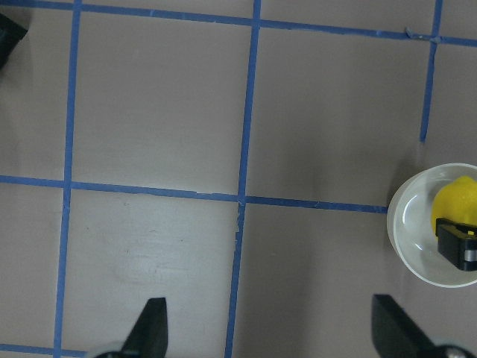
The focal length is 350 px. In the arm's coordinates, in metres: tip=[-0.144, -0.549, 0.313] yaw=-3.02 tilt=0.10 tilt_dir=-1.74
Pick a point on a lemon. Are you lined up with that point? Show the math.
Lemon: pixel (455, 204)
Going straight down, the gripper lands at: (244, 218)
Offset right in the picture ≈ 0.234 m
Offset up in the picture ≈ 0.022 m
Picture right, in the arm's axes = (cos(yaw), sin(yaw)) = (cos(-3.02), sin(-3.02)) = (-0.993, -0.121)
Picture up, in the arm's axes = (-sin(yaw), cos(yaw)) = (0.121, -0.993)
Move = offset right * picture right + offset up * picture up = 0.234 * (-0.993, -0.121) + 0.022 * (0.121, -0.993) = (-0.230, -0.050) m
New position = tip + move = (-0.144, -0.549) + (-0.230, -0.050) = (-0.374, -0.599) m
Distance to move = sqrt((-0.230)^2 + (-0.050)^2) = 0.235 m
Lined up (within 0.02 m)? 0.235 >= 0.02, so no
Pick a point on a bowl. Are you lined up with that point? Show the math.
Bowl: pixel (413, 239)
Going straight down, the gripper lands at: (244, 218)
Offset right in the picture ≈ 0.233 m
Offset up in the picture ≈ -0.033 m
Picture right, in the arm's axes = (cos(yaw), sin(yaw)) = (cos(-3.02), sin(-3.02)) = (-0.993, -0.121)
Picture up, in the arm's axes = (-sin(yaw), cos(yaw)) = (0.121, -0.993)
Move = offset right * picture right + offset up * picture up = 0.233 * (-0.993, -0.121) + (-0.033) * (0.121, -0.993) = (-0.235, 0.005) m
New position = tip + move = (-0.144, -0.549) + (-0.235, 0.005) = (-0.379, -0.544) m
Distance to move = sqrt((-0.235)^2 + 0.005^2) = 0.235 m
Lined up (within 0.02 m)? 0.235 >= 0.02, so no
